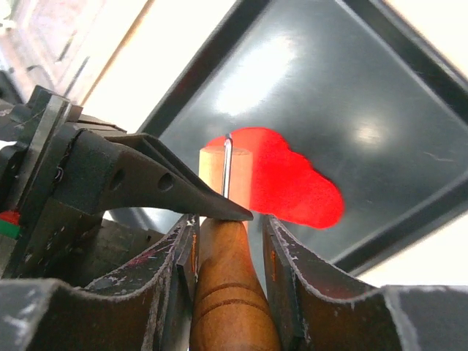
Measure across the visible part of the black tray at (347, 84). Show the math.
Physical size ≈ 24.2 cm
Edges: (215, 31), (457, 215)
Apparent size = √((457 - 215)² + (215 - 31)²) = 304 px
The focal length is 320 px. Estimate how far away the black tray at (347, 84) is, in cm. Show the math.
Distance from the camera = focal length × physical size / apparent size = 320 × 24.2 / 304 = 25.5 cm
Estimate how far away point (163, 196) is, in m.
0.13
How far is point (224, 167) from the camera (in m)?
0.19
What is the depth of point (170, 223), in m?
0.36
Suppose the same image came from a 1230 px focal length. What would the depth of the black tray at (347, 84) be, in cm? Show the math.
Distance from the camera = focal length × physical size / apparent size = 1230 × 24.2 / 304 = 97.9 cm
